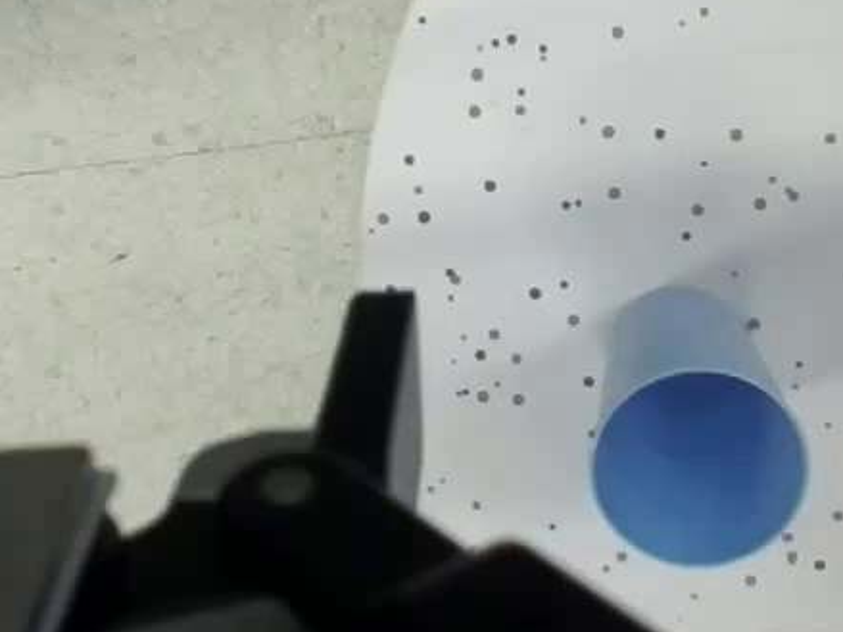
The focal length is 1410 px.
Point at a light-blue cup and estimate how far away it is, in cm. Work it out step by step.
Pixel: (698, 448)
Edge pixels: (601, 414), (801, 441)
Size in pixels = √((801 - 601)² + (441 - 414)²) = 202 px
Physical size ≈ 4.3 cm
Distance from the camera = focal length × physical size / size in pixels = 1410 × 4.3 / 202 = 30.0 cm
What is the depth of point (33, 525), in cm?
10.5
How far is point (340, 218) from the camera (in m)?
0.953
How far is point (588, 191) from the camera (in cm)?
35.9
